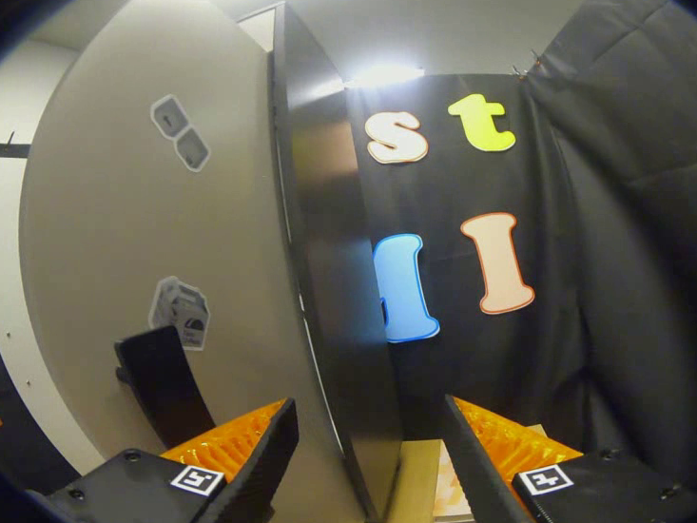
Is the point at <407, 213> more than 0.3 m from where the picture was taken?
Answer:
Yes
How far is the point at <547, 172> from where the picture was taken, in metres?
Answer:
0.821 m
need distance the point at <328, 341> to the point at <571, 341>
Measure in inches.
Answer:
32.7 in
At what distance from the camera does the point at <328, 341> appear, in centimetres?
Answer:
29.9 cm
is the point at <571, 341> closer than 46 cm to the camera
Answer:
No
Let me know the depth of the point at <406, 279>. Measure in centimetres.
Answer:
74.7 cm
